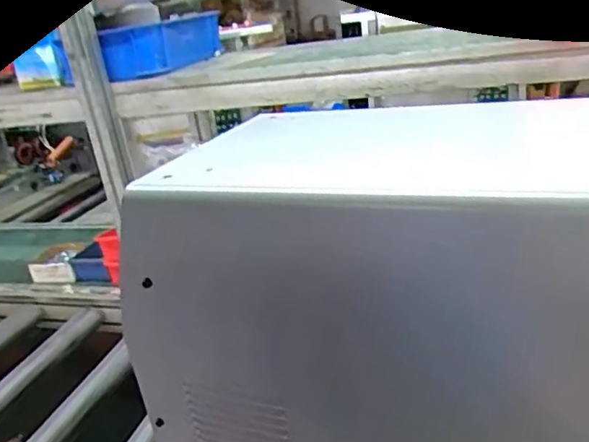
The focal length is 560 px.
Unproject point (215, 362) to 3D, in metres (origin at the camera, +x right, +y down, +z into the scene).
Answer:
(-0.066, 0.118, 0.471)

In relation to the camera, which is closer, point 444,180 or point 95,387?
point 444,180

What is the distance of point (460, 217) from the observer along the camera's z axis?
0.415m

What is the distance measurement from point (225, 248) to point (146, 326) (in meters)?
0.102

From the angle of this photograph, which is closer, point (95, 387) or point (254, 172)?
point (254, 172)

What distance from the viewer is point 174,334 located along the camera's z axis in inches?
18.08

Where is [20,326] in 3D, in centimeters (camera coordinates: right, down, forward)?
(-54.2, 20.8, 111.6)

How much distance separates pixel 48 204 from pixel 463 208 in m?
1.793

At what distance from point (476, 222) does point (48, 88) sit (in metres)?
0.843

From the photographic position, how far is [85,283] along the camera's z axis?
121.0 cm

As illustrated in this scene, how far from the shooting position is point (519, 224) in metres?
0.404

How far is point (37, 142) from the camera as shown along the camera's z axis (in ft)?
6.100

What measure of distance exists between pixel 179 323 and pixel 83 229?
48.36 inches

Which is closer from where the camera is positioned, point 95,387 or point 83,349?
point 95,387

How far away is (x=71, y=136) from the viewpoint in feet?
6.562

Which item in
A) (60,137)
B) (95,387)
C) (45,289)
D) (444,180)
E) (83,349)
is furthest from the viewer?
(60,137)

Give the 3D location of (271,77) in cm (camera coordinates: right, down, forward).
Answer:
(-3.4, -21.4, 84.5)

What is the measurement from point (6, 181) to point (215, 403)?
170.9 cm

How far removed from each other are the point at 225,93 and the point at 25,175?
1.462m

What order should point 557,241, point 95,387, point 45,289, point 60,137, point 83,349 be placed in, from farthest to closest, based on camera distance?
1. point 60,137
2. point 45,289
3. point 83,349
4. point 95,387
5. point 557,241

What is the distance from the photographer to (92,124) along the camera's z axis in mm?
951

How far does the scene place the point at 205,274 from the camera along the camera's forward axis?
1.411 ft

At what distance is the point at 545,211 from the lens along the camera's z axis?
0.394 m
